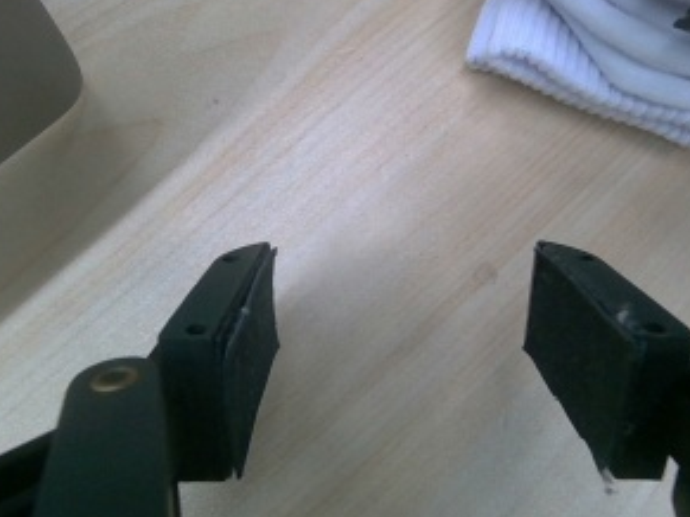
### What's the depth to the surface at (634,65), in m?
roughly 0.125 metres

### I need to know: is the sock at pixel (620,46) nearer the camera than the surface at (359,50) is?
yes

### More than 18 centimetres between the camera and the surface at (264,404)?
no

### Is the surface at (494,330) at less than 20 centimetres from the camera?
yes

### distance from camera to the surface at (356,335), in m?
roughly 0.127 metres

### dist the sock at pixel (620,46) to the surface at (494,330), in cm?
roughly 7.6 centimetres

